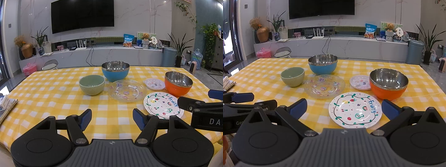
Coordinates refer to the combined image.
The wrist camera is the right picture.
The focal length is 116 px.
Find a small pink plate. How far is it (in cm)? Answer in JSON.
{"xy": [359, 82], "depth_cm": 42.8}
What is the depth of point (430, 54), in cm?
154.6
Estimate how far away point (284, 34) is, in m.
1.912
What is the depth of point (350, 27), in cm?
181.1
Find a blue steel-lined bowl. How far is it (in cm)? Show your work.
Location: (323, 66)
Opposite edges: (309, 65), (337, 63)
Apparent size = √((337 − 309)² + (65 − 63)²) = 28 px
Physical size ≈ 11.1 cm
Distance from the camera = focal length × physical size / apparent size = 116 × 11.1 / 28 = 46.0 cm
